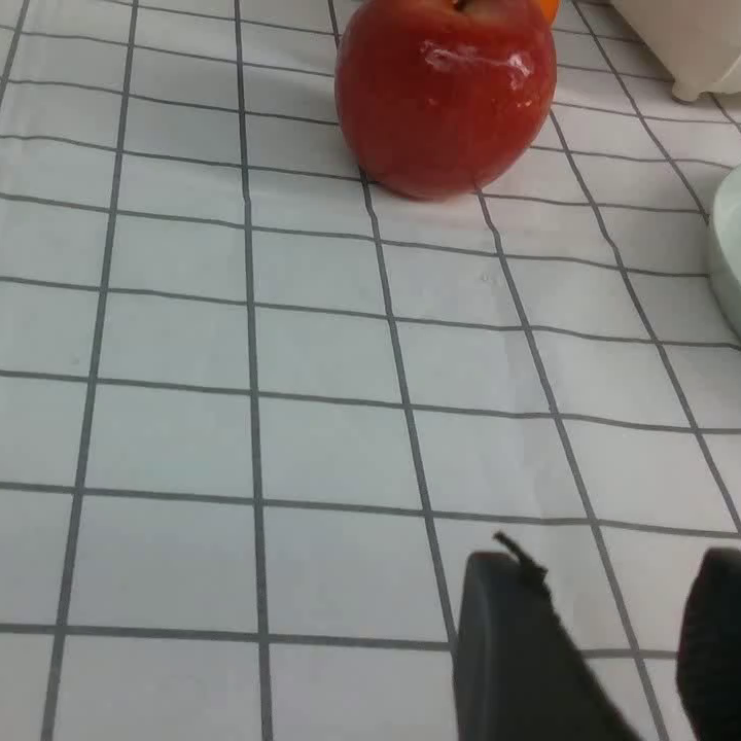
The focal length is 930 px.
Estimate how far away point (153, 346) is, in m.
0.263
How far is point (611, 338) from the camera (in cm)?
30.5
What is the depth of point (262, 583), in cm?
21.6
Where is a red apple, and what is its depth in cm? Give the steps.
Pixel: (447, 60)
Edges: (336, 99), (551, 99)
Size in pixels = 551 − 336 = 215 px
True size ≈ 7.1 cm
Distance = focal length × true size / size in pixels = 930 × 7.1 / 215 = 30.7 cm
